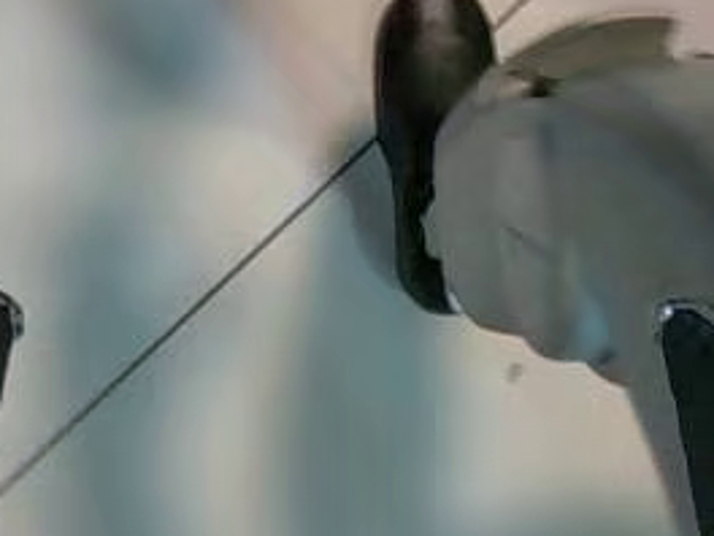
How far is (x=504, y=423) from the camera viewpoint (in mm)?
654

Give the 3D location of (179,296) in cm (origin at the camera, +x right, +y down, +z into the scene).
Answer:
(-10.2, 1.6, 63.3)

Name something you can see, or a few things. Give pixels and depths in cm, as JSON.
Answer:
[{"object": "floor", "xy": [209, 25], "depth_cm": 60.2}]

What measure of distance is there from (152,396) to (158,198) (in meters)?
0.12

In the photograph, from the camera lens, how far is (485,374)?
647mm

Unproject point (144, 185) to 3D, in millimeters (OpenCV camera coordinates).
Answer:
(-121, -47, 618)

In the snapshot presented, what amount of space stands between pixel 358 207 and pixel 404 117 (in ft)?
0.21

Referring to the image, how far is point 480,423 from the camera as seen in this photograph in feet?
2.15

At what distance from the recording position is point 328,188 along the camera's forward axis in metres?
0.62

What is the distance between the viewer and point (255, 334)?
63.9cm

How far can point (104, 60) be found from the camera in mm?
602

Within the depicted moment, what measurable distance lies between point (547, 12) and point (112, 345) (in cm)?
31.0

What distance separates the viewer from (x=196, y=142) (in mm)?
615

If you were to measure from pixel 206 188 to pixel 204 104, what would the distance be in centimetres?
4.8

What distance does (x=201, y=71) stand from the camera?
0.61 metres
